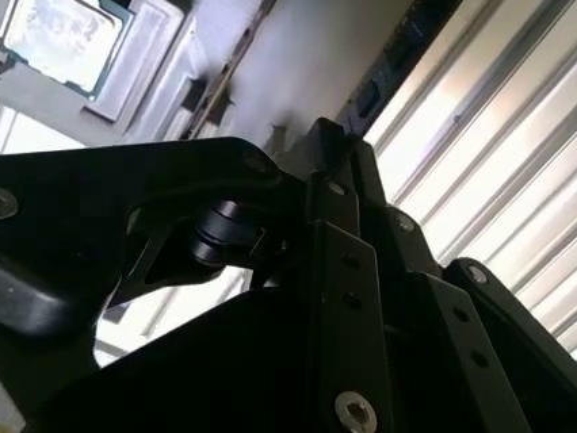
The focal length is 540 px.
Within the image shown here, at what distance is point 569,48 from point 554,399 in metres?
0.15

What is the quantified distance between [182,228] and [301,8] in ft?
0.35

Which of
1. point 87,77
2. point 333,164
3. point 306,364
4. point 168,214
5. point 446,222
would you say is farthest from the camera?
point 446,222

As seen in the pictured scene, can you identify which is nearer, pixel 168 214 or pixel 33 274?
pixel 33 274

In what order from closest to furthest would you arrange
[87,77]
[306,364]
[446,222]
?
[306,364]
[87,77]
[446,222]

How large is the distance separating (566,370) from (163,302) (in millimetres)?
212

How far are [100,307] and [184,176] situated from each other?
29mm

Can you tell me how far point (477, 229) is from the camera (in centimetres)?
23.9

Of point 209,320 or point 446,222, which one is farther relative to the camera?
point 446,222

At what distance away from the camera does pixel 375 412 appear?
0.214ft

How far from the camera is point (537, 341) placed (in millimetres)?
99

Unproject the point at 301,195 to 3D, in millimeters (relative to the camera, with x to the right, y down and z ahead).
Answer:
(3, -4, 110)

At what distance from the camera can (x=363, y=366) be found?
0.231ft

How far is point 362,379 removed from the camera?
0.07 meters

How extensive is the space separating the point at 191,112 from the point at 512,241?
0.505 feet

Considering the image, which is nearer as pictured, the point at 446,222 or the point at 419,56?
the point at 419,56

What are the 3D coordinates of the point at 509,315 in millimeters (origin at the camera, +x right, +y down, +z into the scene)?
(43, 19, 103)

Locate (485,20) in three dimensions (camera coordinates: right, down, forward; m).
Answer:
(0.072, -0.072, 0.187)

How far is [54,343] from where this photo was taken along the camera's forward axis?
72 mm

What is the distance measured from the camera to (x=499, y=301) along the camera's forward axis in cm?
10.7

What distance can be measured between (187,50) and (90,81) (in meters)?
0.04

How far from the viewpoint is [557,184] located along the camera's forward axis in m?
0.22

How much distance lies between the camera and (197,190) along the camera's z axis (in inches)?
3.70
